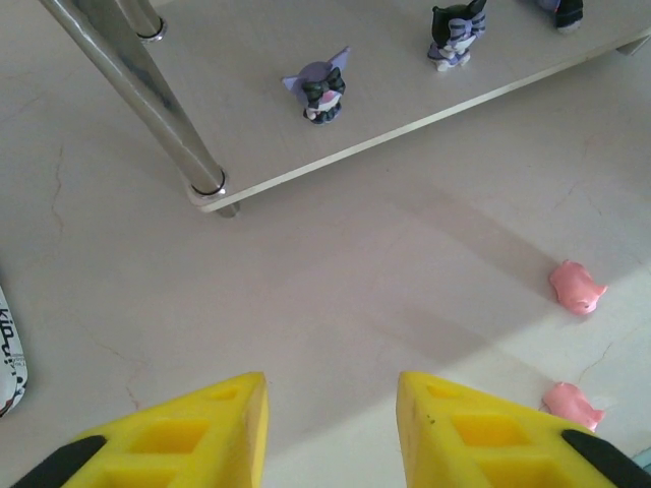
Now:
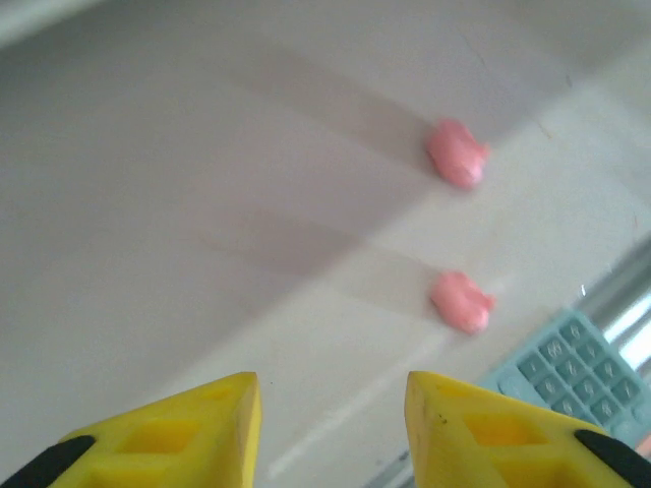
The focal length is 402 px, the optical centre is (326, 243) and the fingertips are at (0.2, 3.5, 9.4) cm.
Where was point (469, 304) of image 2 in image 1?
[579, 412]
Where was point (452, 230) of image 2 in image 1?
[566, 347]
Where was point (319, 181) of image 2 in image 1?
[461, 292]
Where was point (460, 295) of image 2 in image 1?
[571, 403]
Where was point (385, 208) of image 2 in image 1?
[511, 321]
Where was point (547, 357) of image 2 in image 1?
out of view
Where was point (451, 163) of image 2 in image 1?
[569, 293]
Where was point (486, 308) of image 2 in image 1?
[595, 419]
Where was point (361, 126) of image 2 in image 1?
[498, 255]
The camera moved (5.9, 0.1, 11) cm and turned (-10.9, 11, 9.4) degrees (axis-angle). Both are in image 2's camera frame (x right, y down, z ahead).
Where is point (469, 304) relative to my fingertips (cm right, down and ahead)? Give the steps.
In image 1: (579, 412)
Lens distortion: small, but the parallax is too slight for a reliable depth
Depth ≈ 26.4 cm
Right of the camera = (x − centre x) × depth ÷ focal length = (469 − 326) × 26.4 ÷ 402 = 9.4 cm
Down from the camera = (y − centre y) × depth ÷ focal length = (304 − 243) × 26.4 ÷ 402 = 4.0 cm
From the fingertips = (right, down, depth) − fingertips = (9.4, 4.0, 26.4) − (0.2, 3.5, 9.4) = (9.2, 0.5, 17.0) cm
Between the fingers? no
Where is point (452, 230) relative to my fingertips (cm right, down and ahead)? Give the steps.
In image 1: (566, 347)
Lens distortion: small, but the parallax is too slight for a reliable depth
Depth ≈ 29.2 cm
Right of the camera = (x − centre x) × depth ÷ focal length = (452 − 326) × 29.2 ÷ 402 = 9.2 cm
Down from the camera = (y − centre y) × depth ÷ focal length = (230 − 243) × 29.2 ÷ 402 = -0.9 cm
From the fingertips = (right, down, depth) − fingertips = (9.2, -0.9, 29.2) − (0.2, 3.5, 9.4) = (9.0, -4.4, 19.8) cm
Between the fingers? no
